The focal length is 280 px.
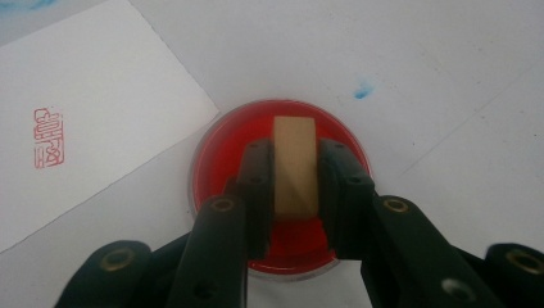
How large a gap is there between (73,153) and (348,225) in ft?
0.421

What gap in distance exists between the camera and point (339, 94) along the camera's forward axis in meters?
0.151

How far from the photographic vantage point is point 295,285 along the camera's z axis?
0.118m

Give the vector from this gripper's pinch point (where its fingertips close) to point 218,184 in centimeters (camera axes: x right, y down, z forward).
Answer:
(-3.1, 0.6, 0.6)

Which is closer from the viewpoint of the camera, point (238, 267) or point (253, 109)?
point (238, 267)

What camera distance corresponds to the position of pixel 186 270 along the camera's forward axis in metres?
0.052

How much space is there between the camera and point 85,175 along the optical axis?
0.128 metres

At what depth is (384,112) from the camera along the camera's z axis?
0.150 metres

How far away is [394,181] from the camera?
0.137m

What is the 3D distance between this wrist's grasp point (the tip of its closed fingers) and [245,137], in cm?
2.8

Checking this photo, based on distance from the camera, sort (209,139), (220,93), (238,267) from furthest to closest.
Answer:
(220,93) > (209,139) > (238,267)

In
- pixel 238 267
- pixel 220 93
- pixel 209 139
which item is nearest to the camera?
pixel 238 267

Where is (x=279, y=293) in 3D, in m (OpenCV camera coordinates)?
(0.003, 0.058, 0.116)

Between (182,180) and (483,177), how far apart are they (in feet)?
0.490

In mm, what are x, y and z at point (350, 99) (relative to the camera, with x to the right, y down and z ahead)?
(43, -29, 151)

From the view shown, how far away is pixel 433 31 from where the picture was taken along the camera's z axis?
17.2 centimetres

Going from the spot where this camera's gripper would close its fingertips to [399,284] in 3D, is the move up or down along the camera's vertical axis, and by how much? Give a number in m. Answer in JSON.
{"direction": "down", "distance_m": 0.019}

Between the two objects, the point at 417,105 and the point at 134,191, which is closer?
the point at 134,191

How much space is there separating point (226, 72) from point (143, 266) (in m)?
0.116

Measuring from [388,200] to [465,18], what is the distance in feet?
0.565

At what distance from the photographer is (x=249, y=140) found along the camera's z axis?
12.6 centimetres

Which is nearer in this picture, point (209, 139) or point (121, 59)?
point (209, 139)

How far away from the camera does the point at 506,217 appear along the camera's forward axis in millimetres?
134

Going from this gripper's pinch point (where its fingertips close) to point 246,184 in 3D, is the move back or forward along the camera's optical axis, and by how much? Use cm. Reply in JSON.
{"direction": "back", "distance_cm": 3.7}

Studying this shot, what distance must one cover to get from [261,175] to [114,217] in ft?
0.269

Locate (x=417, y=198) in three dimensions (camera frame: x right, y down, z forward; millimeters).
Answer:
(71, 22, 135)

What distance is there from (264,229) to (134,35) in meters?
0.140
